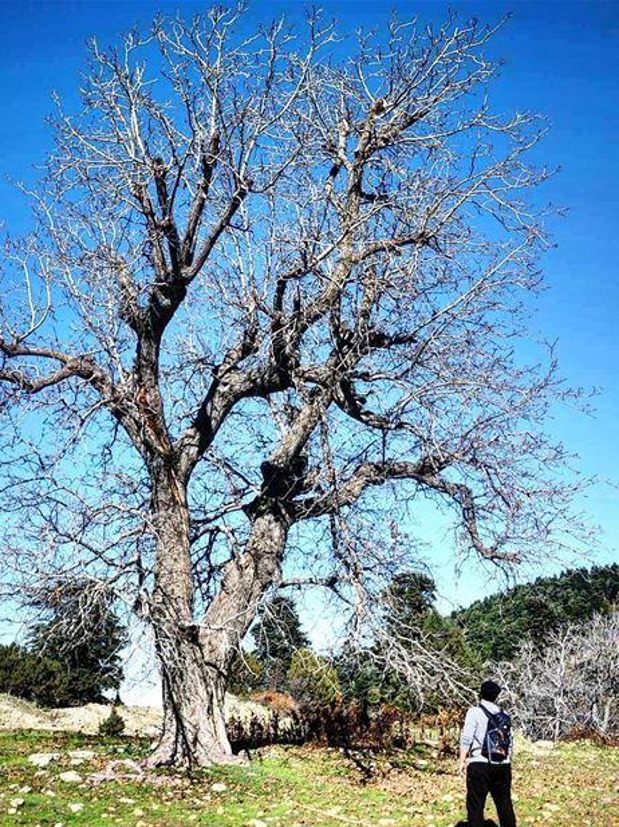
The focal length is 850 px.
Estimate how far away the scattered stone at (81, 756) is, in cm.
1212.5
